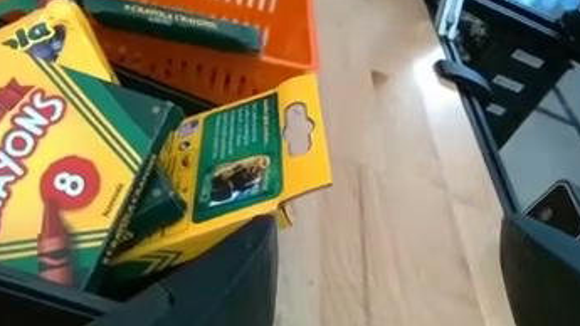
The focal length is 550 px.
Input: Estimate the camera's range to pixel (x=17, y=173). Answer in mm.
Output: 166 mm
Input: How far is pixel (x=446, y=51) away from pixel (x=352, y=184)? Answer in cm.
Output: 28.5 cm
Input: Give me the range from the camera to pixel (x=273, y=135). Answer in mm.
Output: 197 mm
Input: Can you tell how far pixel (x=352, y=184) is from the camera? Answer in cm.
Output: 33.1 cm
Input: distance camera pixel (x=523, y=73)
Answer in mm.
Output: 711 mm
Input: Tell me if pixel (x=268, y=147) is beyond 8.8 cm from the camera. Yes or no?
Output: yes
